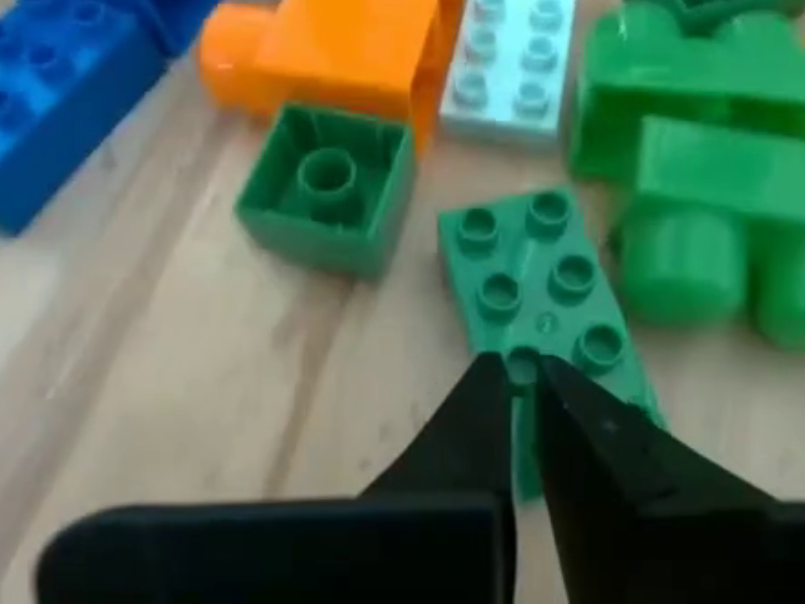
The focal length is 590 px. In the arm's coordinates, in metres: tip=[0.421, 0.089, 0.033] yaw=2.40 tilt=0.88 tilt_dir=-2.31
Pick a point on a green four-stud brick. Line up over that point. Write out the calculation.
Green four-stud brick: pixel (544, 293)
Going straight down, the gripper lands at: (517, 420)
Gap right in the picture: about 0.004 m
Gap up in the picture: about 0.022 m
Picture right, in the arm's axes = (cos(yaw), sin(yaw)) = (cos(2.40), sin(2.40)) = (-0.737, 0.675)
Picture up, in the arm's axes = (-sin(yaw), cos(yaw)) = (-0.675, -0.737)
Move = gap right * picture right + gap up * picture up = 0.004 * (-0.737, 0.675) + 0.022 * (-0.675, -0.737) = (-0.018, -0.014) m
Target = tip + move = (0.421, 0.089) + (-0.018, -0.014) = (0.403, 0.075) m
Length of the move = sqrt((-0.018)^2 + (-0.014)^2) = 0.023 m
Lined up before the move (within 0.02 m)? 0.023 >= 0.02, so no
